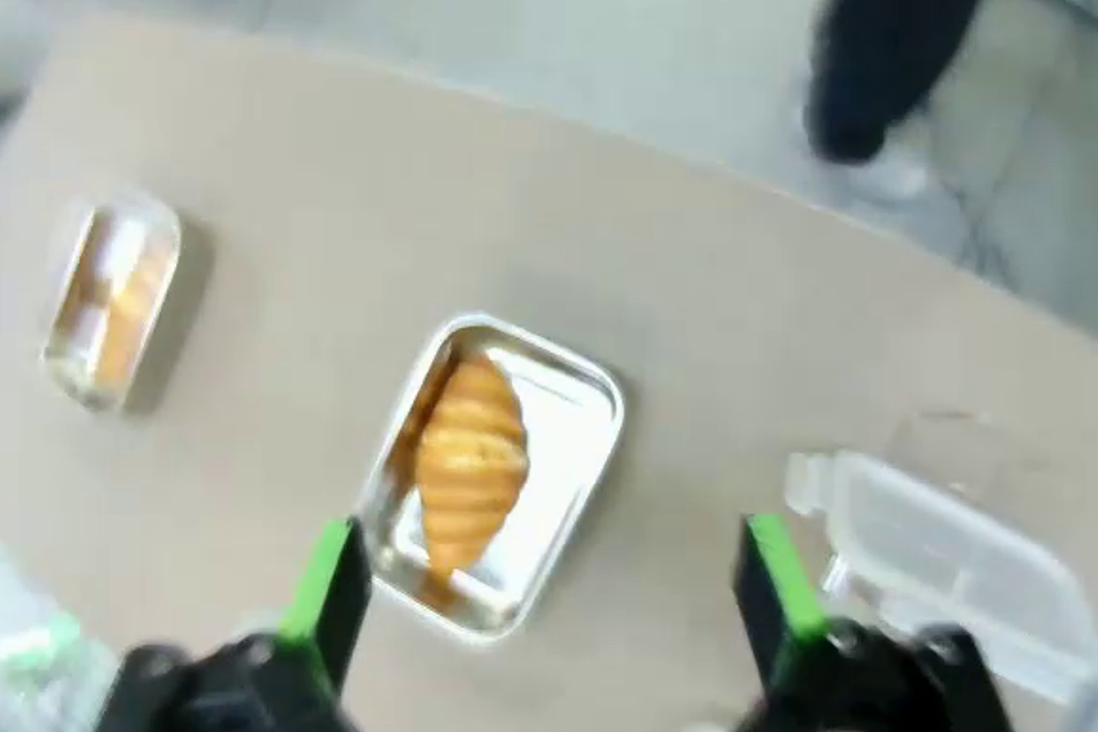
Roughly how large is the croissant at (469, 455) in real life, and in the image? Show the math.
True size ≈ 12.4 cm
Endpoints: (459, 363), (481, 551)
Size in pixels = √((481 - 459)² + (551 - 363)²) = 189 px
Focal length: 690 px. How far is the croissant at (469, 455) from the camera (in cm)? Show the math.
Distance = focal length × true size / size in pixels = 690 × 12.4 / 189 = 45.3 cm
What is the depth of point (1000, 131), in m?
1.181
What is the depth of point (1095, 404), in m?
0.351
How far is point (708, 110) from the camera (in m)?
1.383
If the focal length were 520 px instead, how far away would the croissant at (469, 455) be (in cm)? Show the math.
Distance = focal length × true size / size in pixels = 520 × 12.4 / 189 = 34.1 cm
